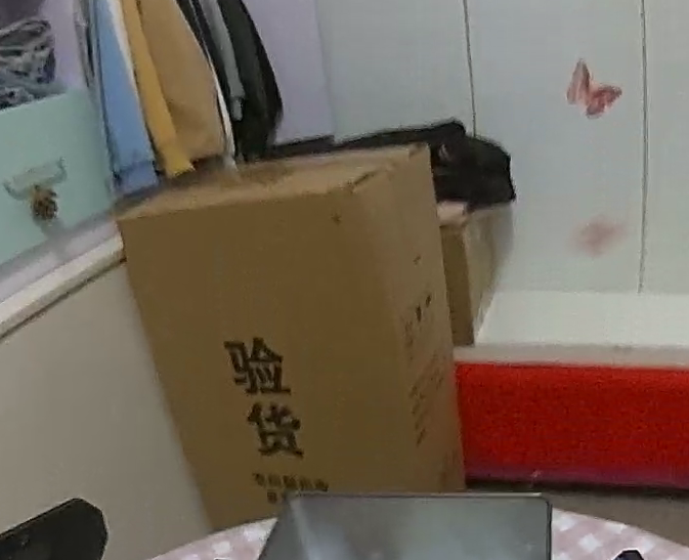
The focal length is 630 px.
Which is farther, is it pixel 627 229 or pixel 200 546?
pixel 627 229

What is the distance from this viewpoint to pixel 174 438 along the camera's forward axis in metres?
1.159

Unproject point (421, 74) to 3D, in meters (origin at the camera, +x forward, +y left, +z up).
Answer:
(1.478, -0.172, 0.506)

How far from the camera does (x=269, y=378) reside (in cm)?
101.1

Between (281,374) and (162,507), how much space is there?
380 mm

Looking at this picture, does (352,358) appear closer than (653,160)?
Yes

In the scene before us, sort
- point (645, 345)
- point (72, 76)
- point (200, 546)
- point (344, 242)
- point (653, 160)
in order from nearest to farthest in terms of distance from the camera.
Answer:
point (200, 546), point (344, 242), point (72, 76), point (645, 345), point (653, 160)

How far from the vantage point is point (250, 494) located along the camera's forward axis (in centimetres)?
114.2

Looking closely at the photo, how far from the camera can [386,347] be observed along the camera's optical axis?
927 mm

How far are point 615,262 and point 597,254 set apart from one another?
0.051m

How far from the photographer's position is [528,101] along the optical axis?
4.639 feet

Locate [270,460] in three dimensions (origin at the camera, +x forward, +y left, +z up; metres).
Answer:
(1.083, 0.134, -0.314)

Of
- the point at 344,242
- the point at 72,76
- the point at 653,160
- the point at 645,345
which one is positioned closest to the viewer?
the point at 344,242

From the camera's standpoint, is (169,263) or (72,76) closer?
(169,263)

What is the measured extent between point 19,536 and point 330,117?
1489mm

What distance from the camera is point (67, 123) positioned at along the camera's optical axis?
1049mm

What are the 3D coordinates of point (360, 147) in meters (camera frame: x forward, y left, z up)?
(1.389, -0.031, 0.295)

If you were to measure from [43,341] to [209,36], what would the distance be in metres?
0.763

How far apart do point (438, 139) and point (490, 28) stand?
1.254 feet

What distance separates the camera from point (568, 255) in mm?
1508

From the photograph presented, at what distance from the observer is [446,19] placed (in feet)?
4.622

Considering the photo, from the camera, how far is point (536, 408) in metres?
1.265

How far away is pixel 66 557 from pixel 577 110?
1463 mm
